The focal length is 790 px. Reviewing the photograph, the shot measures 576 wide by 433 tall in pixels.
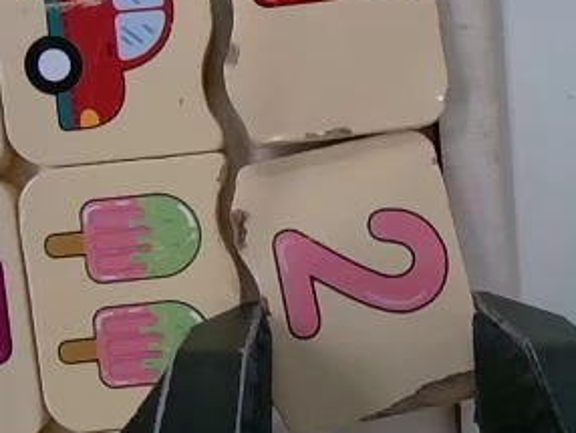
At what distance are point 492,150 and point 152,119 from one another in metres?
0.045

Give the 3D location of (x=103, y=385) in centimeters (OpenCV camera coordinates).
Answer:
(-2.5, 2.3, 10.4)

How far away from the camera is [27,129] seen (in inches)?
4.03

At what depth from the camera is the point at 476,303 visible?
0.319 feet

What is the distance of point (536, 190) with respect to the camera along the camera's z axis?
0.110 m

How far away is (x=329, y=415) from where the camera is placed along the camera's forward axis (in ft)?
0.318

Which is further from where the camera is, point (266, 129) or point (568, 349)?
point (266, 129)

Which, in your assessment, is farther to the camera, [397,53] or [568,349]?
[397,53]

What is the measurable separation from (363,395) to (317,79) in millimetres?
40

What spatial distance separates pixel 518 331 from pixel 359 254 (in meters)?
0.023

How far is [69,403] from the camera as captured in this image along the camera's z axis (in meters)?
0.104

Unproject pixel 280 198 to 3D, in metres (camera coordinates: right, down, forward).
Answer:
(-0.001, -0.002, 0.102)

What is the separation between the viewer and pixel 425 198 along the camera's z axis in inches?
4.03

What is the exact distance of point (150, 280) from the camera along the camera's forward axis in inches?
4.09

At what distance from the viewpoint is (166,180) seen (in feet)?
0.339

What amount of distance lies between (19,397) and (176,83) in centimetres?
4.6

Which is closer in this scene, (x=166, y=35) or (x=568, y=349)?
(x=568, y=349)

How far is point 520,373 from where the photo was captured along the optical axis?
0.267 feet

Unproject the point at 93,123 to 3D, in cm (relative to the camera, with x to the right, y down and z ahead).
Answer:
(-2.5, -1.2, 10.3)
